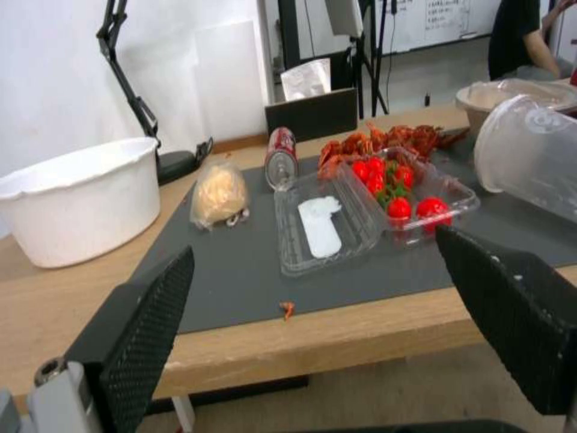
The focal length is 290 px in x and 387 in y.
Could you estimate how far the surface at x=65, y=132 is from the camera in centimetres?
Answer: About 80.6 centimetres
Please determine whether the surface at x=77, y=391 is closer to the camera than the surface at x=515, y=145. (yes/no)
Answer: Yes
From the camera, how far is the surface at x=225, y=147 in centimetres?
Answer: About 79.6 centimetres
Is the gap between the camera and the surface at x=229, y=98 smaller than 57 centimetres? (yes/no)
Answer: No
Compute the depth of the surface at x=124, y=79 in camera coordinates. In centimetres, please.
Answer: About 68.6 centimetres
